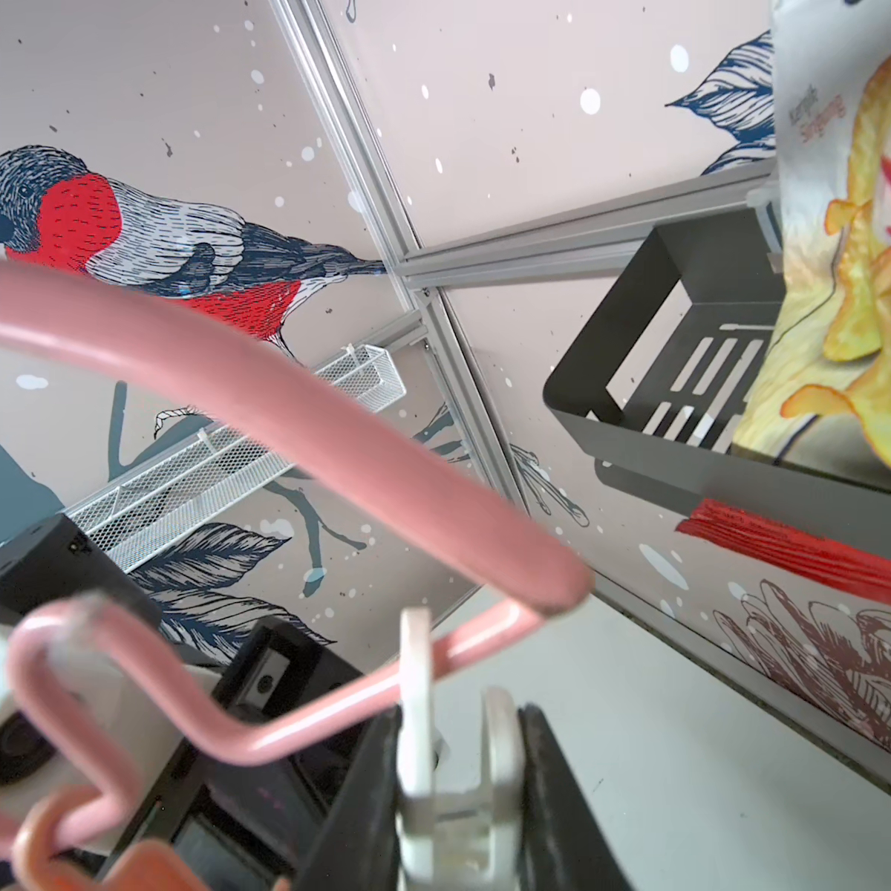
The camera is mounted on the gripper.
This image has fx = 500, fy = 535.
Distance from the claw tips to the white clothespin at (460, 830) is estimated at 20 millimetres.
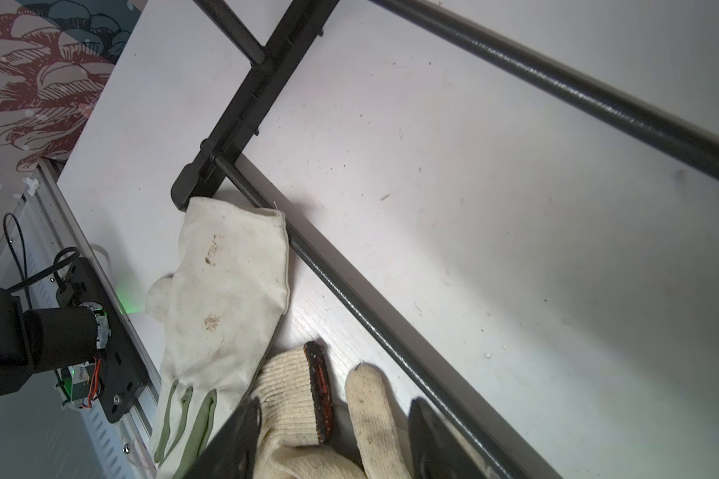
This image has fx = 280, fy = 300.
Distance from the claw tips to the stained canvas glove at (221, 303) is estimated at 210 millimetres.
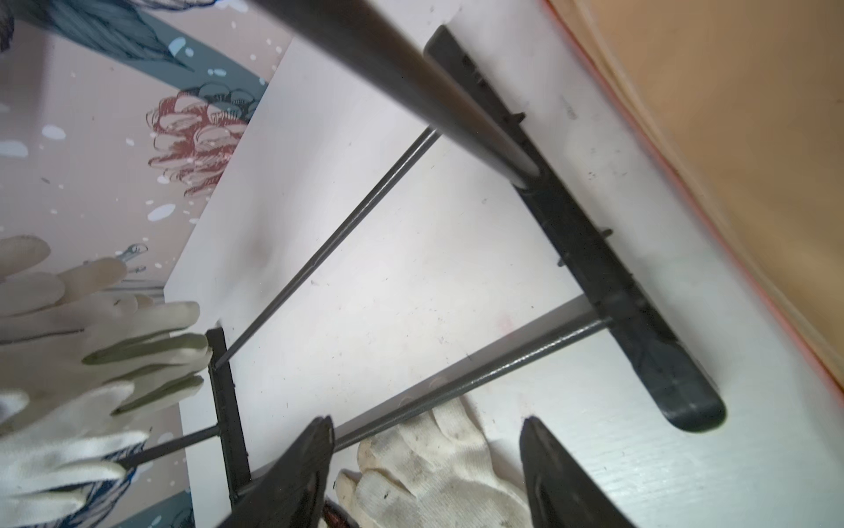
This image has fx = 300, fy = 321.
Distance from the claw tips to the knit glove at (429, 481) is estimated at 203 millimetres.
